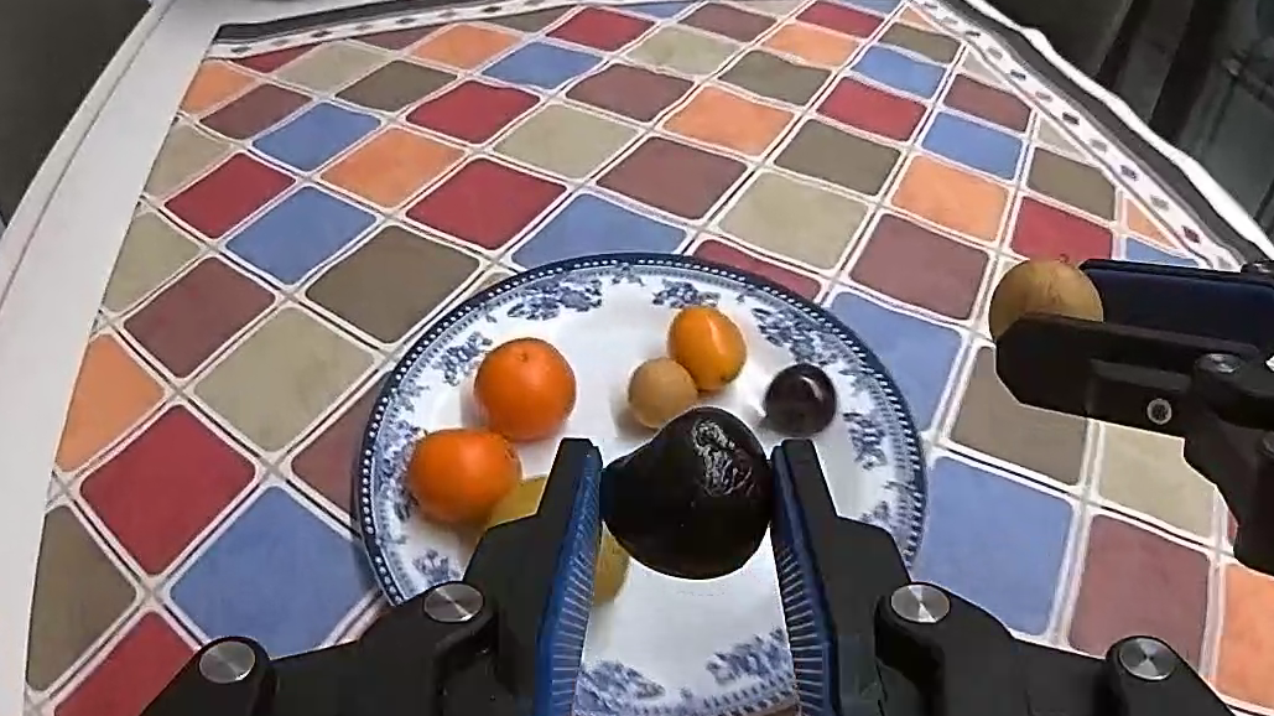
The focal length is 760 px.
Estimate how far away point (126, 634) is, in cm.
20.6
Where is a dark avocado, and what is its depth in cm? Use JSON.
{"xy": [691, 492], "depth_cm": 10.9}
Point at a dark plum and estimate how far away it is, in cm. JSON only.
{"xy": [800, 398], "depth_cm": 29.5}
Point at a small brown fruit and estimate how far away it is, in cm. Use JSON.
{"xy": [661, 394], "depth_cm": 29.3}
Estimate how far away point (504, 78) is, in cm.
52.5
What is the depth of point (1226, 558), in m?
0.260
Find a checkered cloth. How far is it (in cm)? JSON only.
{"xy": [643, 144], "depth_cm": 46.6}
